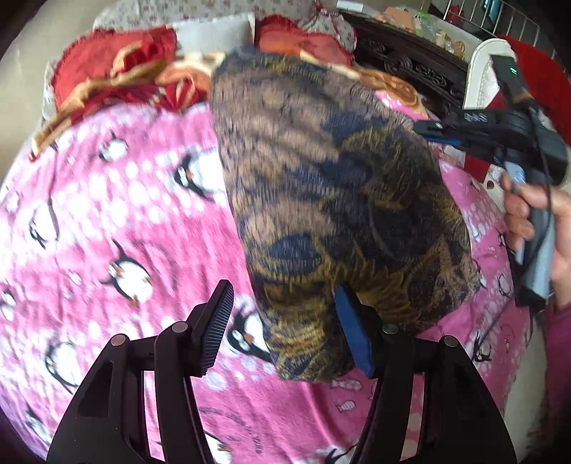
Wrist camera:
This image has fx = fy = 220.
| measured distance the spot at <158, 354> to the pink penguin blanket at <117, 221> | 143 millimeters |
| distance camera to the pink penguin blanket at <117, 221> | 151 millimeters |
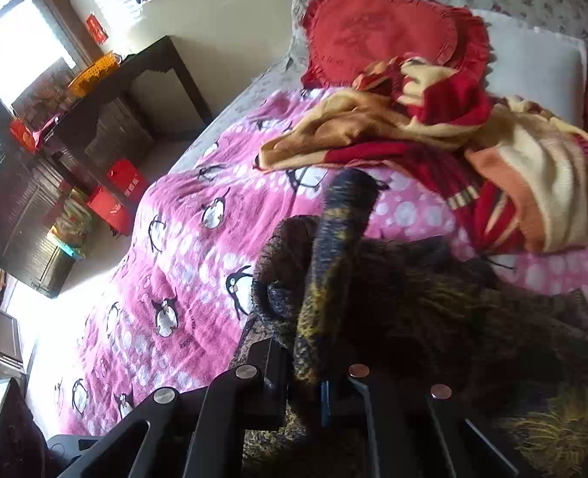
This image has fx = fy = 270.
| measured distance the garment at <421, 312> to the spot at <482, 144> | 164 millimeters |
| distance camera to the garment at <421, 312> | 141 millimeters |
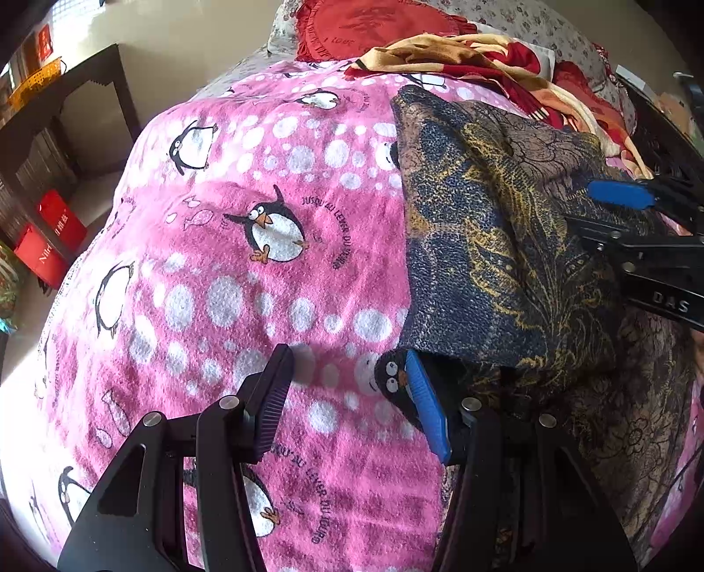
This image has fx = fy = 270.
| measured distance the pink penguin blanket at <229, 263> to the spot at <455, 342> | 113 millimeters |
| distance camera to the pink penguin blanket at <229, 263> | 129 millimeters |
